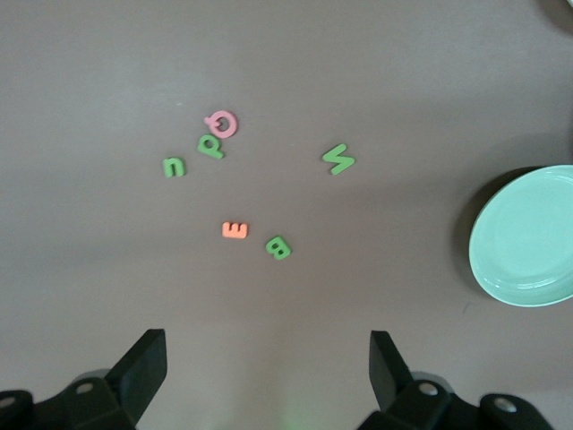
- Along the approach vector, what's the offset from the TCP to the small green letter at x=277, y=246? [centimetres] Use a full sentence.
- The fingertips would come level with the small green letter at x=277, y=246 after a forward move of 31.6 cm.
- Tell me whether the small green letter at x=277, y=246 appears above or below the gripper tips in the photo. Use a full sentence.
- In the photo, the small green letter at x=277, y=246 is above the gripper tips.
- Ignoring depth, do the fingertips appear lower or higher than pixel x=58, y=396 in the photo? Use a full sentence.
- The fingertips are higher in the photo.
